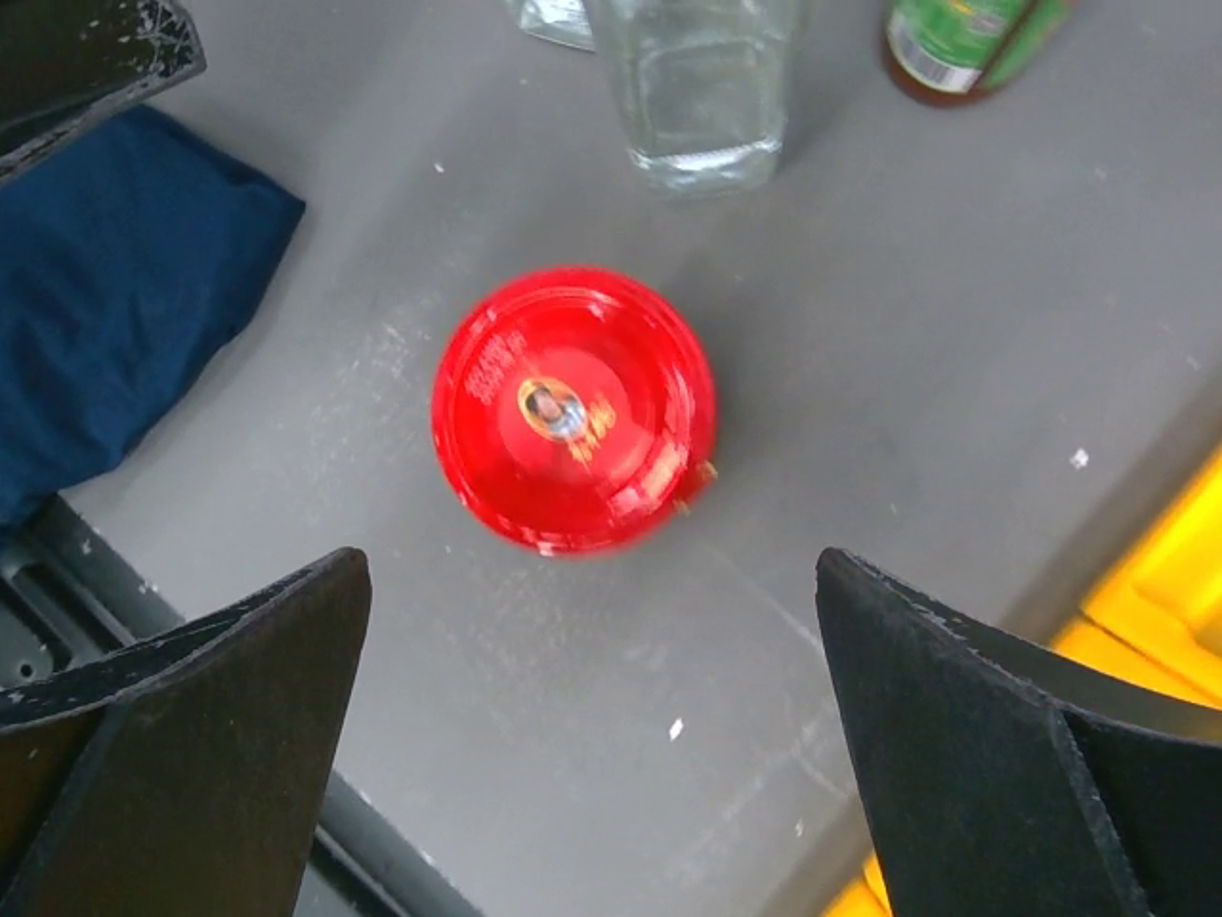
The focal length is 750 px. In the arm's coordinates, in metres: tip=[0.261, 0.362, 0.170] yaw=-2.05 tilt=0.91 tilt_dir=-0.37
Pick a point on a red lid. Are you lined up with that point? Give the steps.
Red lid: at (575, 402)
Where the gripper would land if lowered vertically: (605, 557)
Gap right in the image ≈ -0.006 m
Gap up in the image ≈ 0.034 m
Image right, in the arm's axes = (cos(yaw), sin(yaw)) = (cos(-2.05), sin(-2.05)) = (-0.461, -0.887)
Image up, in the arm's axes = (-sin(yaw), cos(yaw)) = (0.887, -0.461)
Move = gap right × image right + gap up × image up = -0.006 × (-0.461, -0.887) + 0.034 × (0.887, -0.461) = (0.033, -0.010) m
New position = tip + move = (0.261, 0.362) + (0.033, -0.010) = (0.294, 0.352) m
Distance to move = √(0.033² + (-0.010)²) = 0.034 m
Lined up (within 0.02 m)? 0.034 ≥ 0.02, so no
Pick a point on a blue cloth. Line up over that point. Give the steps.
Blue cloth: at (142, 239)
Where the gripper would land if lowered vertically: (605, 557)
Gap right in the image ≈ -0.204 m
Gap up in the image ≈ 0.115 m
Image right, in the arm's axes = (cos(yaw), sin(yaw)) = (cos(-2.05), sin(-2.05)) = (-0.461, -0.887)
Image up, in the arm's axes = (-sin(yaw), cos(yaw)) = (0.887, -0.461)
Move = gap right × image right + gap up × image up = -0.204 × (-0.461, -0.887) + 0.115 × (0.887, -0.461) = (0.196, 0.128) m
New position = tip + move = (0.261, 0.362) + (0.196, 0.128) = (0.457, 0.490) m
Distance to move = √(0.196² + 0.128²) = 0.234 m
Already lined up (within 0.02 m)? 0.234 ≥ 0.02, so no
